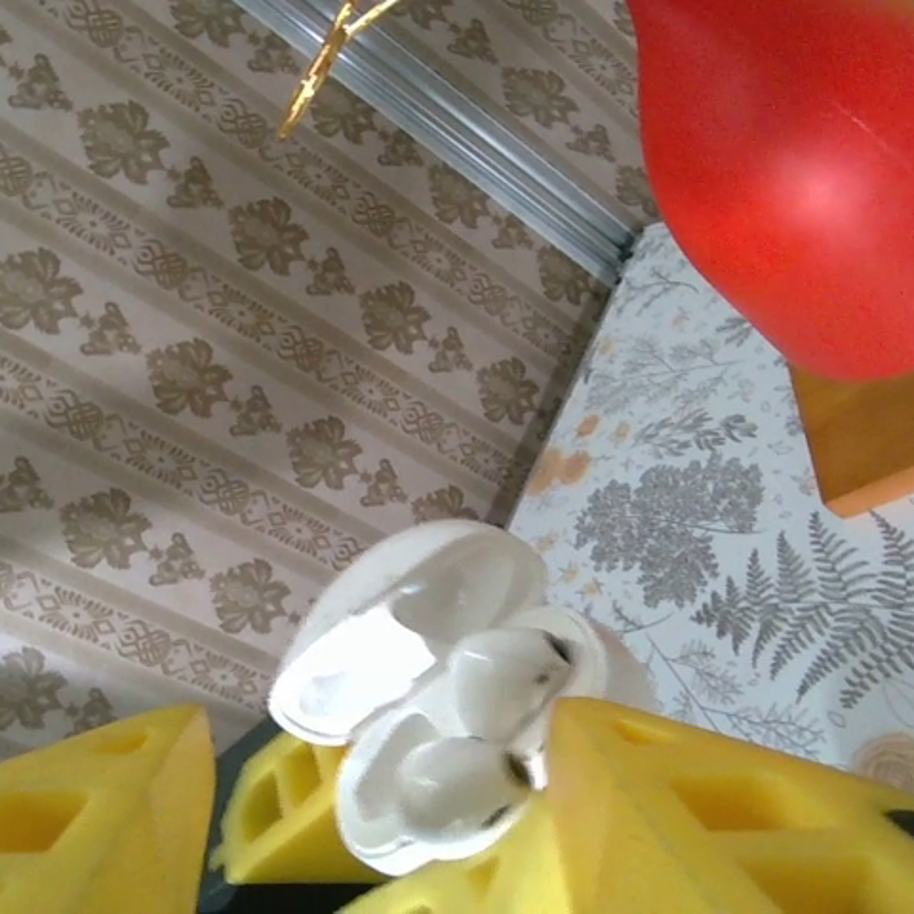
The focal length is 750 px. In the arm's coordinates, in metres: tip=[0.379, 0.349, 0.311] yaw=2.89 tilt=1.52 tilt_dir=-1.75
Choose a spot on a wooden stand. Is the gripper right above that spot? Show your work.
Wooden stand: pixel (894, 437)
Spot straight below the gripper: (490, 789)
Gap right in the picture ≈ 0.068 m
Gap up in the picture ≈ 0.250 m
Picture right, in the arm's axes = (cos(yaw), sin(yaw)) = (cos(2.89), sin(2.89)) = (-0.969, 0.249)
Picture up, in the arm's axes = (-sin(yaw), cos(yaw)) = (-0.249, -0.969)
Move = gap right × picture right + gap up × picture up = 0.068 × (-0.969, 0.249) + 0.250 × (-0.249, -0.969) = (-0.128, -0.225) m
Goal = tip + move = (0.379, 0.349) + (-0.128, -0.225) = (0.251, 0.124) m
Distance to move = √((-0.128)² + (-0.225)²) = 0.259 m
Lined up (within 0.02 m)? 0.259 ≥ 0.02, so no
